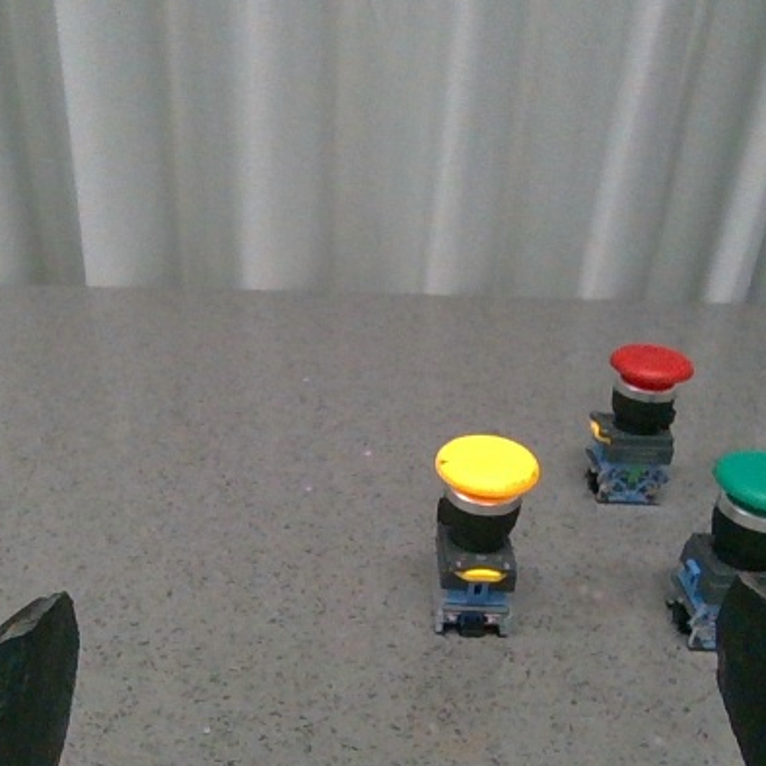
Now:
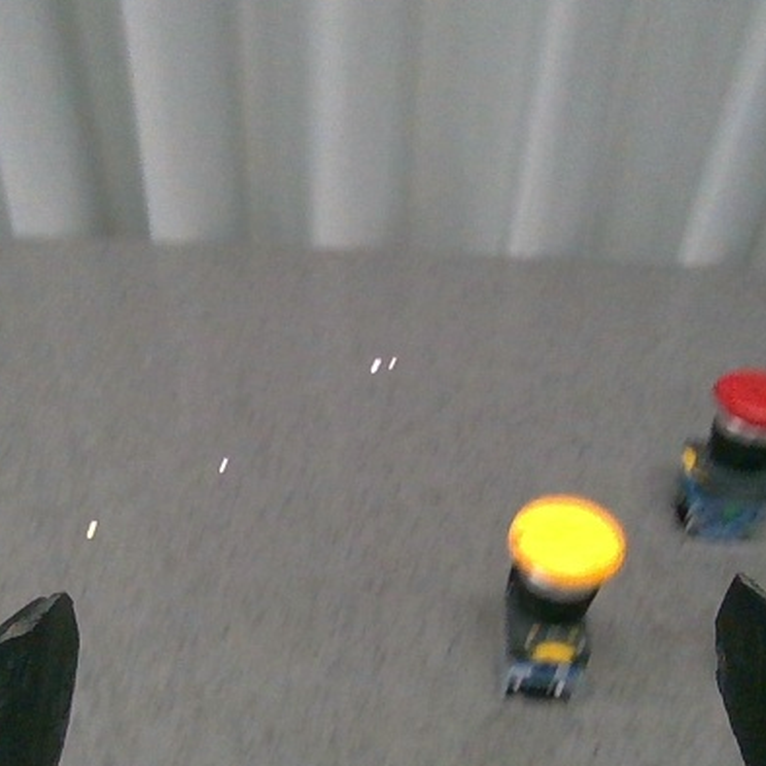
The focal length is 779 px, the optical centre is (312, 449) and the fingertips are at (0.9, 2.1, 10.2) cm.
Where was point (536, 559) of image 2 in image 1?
[460, 482]
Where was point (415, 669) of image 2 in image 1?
[355, 615]
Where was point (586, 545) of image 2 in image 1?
[504, 465]
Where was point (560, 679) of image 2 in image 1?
[491, 612]
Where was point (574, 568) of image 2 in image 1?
[495, 485]
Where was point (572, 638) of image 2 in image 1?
[498, 563]
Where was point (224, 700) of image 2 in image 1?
[169, 651]
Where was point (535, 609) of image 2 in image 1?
[463, 541]
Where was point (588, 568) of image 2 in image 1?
[508, 485]
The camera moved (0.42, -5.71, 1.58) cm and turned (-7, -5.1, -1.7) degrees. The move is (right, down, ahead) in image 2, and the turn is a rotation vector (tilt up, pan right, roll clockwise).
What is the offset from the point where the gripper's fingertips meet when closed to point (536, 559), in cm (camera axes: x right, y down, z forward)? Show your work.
In image 1: (460, 482)
Lens distortion: small
Corrected for the turn = (460, 482) rotated by (7, 5.1, 1.7) degrees = (534, 392)
Disparity in y = 392 − 559 = -167 px
Pixels from centre = 392 − 449 = -57 px
Depth = (focal length × move down − pixels from centre × move ahead) / disparity = (779 × (-5.71) − (-57) × 1.58) / (-167) = (-4448.09 − (-90.06)) / (-167) = -4358.03 / (-167) = 26.1 cm
Right of the camera = (x − centre x) × depth / focal length = (536 − 312) × 26.1 / 779 = 7.5 cm
Down from the camera = (y − centre y) × depth / focal length = (559 − 449) × 26.1 / 779 = 3.7 cm
Offset = (right, down, depth) − fingertips = (7.5, 3.7, 26.1) − (0.9, 2.1, 10.2) = (6.6, 1.6, 15.9) cm
Between the fingers? no
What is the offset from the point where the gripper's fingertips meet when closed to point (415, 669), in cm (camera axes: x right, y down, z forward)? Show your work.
In image 1: (355, 615)
Lens distortion: small
Corrected for the turn = (355, 615) rotated by (7, 5.1, 1.7) degrees = (420, 521)
Disparity in y = 521 − 669 = -148 px
Pixels from centre = 521 − 449 = 72 px
Depth = (focal length × move down − pixels from centre × move ahead) / disparity = (779 × (-5.71) − 72 × 1.58) / (-148) = (-4448.09 − 113.76) / (-148) = -4561.85 / (-148) = 30.8 cm
Right of the camera = (x − centre x) × depth / focal length = (415 − 312) × 30.8 / 779 = 4.1 cm
Down from the camera = (y − centre y) × depth / focal length = (669 − 449) × 30.8 / 779 = 8.7 cm
Offset = (right, down, depth) − fingertips = (4.1, 8.7, 30.8) − (0.9, 2.1, 10.2) = (3.2, 6.6, 20.6) cm
Between the fingers? no
